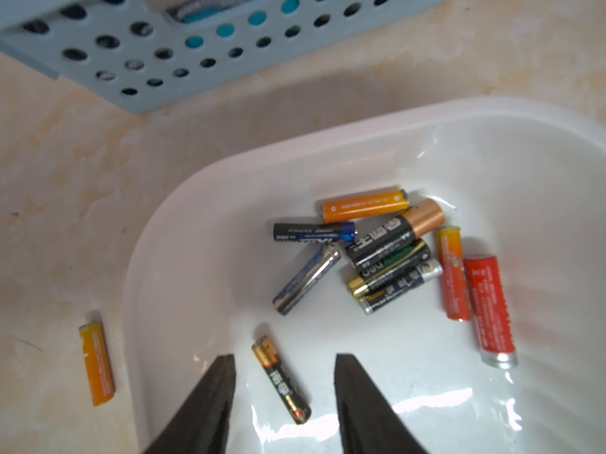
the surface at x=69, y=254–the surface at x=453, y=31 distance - 257 mm
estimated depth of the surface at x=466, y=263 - 136 mm
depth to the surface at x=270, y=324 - 143 mm
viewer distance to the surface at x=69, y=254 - 149 mm
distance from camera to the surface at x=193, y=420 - 62 mm
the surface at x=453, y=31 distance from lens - 146 mm
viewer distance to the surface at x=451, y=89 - 145 mm
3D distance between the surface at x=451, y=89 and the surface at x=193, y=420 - 178 mm
